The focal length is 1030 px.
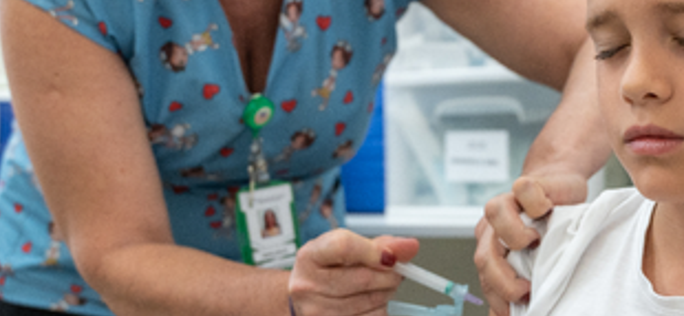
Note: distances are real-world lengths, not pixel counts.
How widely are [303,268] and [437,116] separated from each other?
3.73 ft

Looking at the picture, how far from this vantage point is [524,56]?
1.24 metres

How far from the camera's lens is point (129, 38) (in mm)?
1151

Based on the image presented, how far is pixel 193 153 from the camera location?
122 centimetres

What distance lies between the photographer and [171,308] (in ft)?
3.52

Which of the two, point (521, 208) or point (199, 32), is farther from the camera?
point (199, 32)

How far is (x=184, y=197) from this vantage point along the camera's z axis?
4.28 feet

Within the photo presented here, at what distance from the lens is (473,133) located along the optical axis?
202cm

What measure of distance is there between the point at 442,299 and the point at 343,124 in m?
1.18

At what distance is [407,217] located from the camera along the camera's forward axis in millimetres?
2006

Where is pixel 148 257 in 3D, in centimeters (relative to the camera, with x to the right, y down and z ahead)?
(-19, 10, 108)

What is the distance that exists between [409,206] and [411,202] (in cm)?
1

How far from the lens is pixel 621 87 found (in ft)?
2.32

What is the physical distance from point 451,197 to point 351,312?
3.70ft

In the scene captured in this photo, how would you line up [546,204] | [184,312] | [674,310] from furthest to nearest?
1. [184,312]
2. [546,204]
3. [674,310]

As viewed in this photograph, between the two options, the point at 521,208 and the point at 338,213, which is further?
the point at 338,213

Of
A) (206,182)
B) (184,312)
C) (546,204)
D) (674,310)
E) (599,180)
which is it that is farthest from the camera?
(599,180)

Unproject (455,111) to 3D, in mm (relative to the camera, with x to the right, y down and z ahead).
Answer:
(228, -92, 2045)

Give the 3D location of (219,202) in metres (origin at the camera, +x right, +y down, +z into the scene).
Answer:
(-0.15, 0.05, 1.31)

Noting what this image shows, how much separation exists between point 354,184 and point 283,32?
0.92 m

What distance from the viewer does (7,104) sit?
8.86 feet

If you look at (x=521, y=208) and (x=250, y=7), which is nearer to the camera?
(x=521, y=208)

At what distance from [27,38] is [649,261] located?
2.21 ft
